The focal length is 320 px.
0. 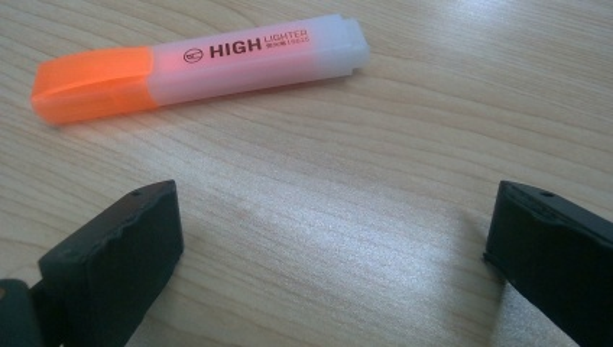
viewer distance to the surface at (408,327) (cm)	8.8
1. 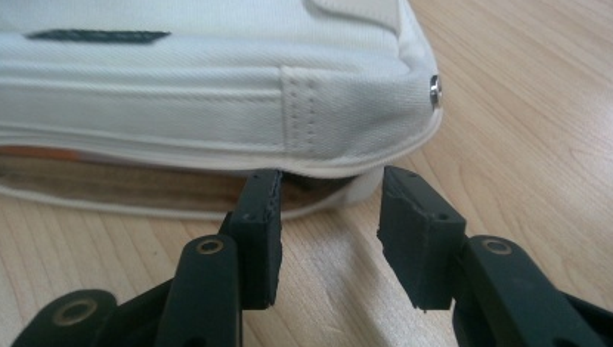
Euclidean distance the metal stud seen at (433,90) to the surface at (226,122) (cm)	6.3
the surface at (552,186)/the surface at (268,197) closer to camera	surface at (268,197)
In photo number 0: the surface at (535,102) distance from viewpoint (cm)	12.2
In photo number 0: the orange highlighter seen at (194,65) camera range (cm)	11.3
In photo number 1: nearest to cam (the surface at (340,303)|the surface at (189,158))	surface at (189,158)
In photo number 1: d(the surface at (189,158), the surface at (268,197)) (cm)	2.7
